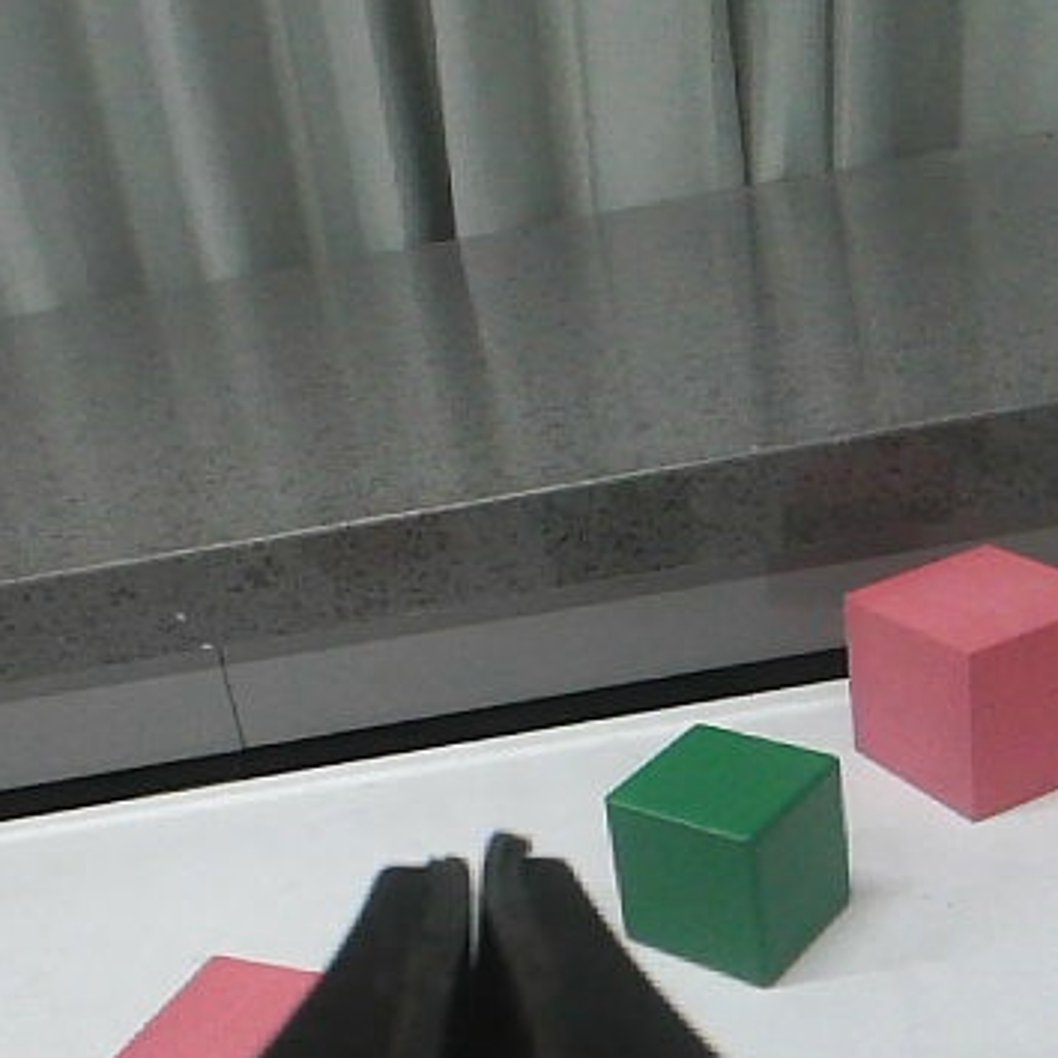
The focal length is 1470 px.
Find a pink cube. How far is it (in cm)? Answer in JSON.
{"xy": [984, 653], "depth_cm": 43.7}
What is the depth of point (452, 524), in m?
0.52
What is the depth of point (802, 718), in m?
0.53
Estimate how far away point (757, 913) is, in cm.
39.4
